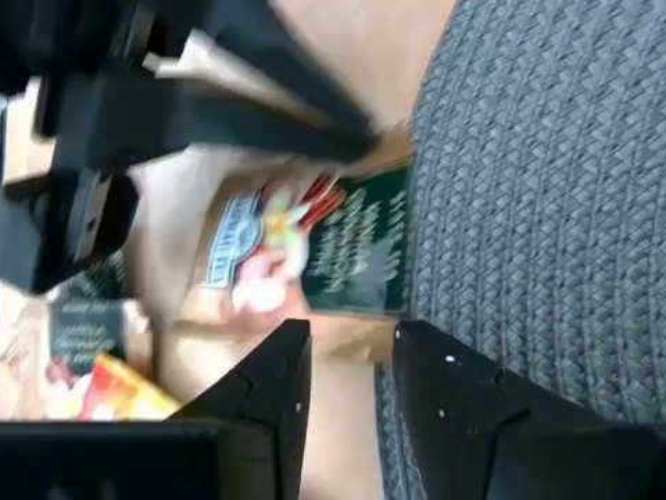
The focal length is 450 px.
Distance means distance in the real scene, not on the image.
Distance (pixel column 179, row 367, pixel column 461, row 382): 11.7cm
Euclidean pixel column 612, row 97–pixel column 265, row 71: 8.9cm
nearest pick (pixel column 612, row 97, pixel column 57, row 359): Pixel column 612, row 97
pixel column 57, row 359–pixel column 476, row 35 distance: 18.6cm
farther from lens, pixel column 476, row 35 or pixel column 179, row 367: Pixel column 179, row 367
